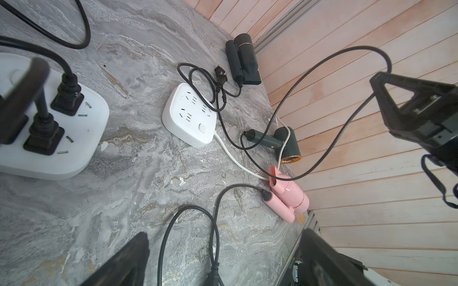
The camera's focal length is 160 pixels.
**Relative move from jaws to the white square power strip @ <188, 117>?
A. left 63mm, up 4mm, forward 205mm
B. right 63mm, up 4mm, forward 205mm**
A

